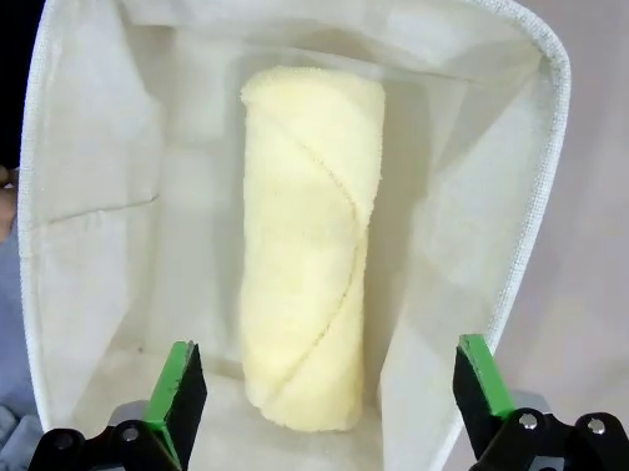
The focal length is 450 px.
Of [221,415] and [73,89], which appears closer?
[73,89]

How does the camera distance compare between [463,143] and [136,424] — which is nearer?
[136,424]

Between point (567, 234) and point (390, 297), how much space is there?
13.7 centimetres

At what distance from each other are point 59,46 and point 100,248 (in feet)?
0.401

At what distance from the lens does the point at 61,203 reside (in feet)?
0.654

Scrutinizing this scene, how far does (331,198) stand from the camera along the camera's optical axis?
0.743 ft

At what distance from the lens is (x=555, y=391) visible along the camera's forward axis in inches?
12.90

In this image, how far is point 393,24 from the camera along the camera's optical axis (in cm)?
17.7

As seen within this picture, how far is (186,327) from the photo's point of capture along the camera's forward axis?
32.6cm

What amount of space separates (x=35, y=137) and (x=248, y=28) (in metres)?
0.123

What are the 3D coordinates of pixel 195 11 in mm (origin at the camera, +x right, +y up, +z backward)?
(-58, 108, -195)

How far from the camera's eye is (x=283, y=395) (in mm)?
270

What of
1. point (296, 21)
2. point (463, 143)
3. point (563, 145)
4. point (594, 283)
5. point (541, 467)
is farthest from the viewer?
point (594, 283)

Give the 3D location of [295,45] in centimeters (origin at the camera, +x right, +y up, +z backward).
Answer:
(-1.2, 11.1, -24.7)

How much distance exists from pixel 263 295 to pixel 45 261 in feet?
0.391

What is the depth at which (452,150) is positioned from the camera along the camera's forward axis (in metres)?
0.252

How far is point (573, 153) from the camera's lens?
0.273m

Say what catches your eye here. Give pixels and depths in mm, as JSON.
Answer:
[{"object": "yellow towel", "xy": [305, 293], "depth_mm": 245}]
